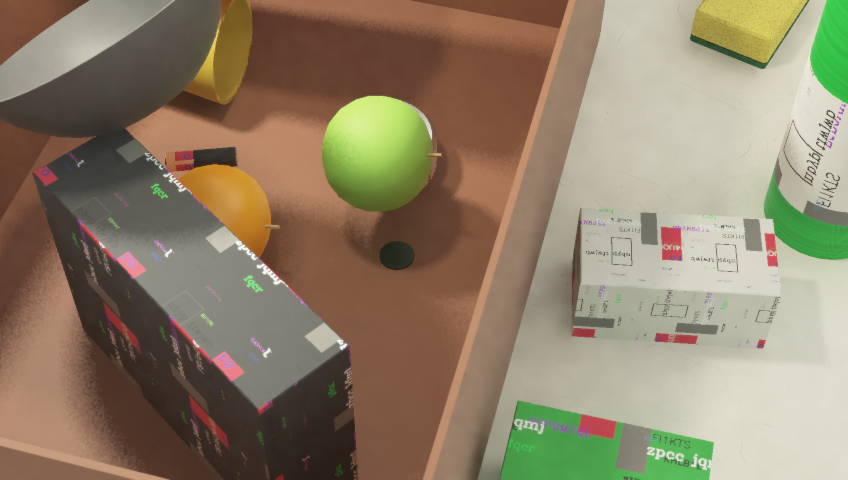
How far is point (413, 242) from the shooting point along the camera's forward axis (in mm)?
1015

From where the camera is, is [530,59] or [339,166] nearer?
[339,166]

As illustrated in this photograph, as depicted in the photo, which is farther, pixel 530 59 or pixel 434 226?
pixel 530 59

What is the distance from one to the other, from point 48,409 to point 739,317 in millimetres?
472

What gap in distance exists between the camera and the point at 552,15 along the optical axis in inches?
45.33

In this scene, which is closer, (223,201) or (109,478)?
(109,478)

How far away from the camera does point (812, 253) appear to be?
1.010 meters

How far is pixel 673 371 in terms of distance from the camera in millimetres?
949

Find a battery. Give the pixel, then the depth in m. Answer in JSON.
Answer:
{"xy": [201, 158], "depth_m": 0.978}

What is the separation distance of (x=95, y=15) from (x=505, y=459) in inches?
16.00

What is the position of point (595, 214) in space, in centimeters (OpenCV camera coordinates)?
(11.9, -1.8, 95.5)

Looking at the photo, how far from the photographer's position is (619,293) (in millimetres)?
923

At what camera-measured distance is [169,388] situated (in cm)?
85.8

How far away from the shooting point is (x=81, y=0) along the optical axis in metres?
1.081

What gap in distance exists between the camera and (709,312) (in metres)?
0.932

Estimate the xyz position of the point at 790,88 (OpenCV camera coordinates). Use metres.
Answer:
(0.300, -0.124, 1.122)

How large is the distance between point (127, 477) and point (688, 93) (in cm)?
63.3

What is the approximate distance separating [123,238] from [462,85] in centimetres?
39.8
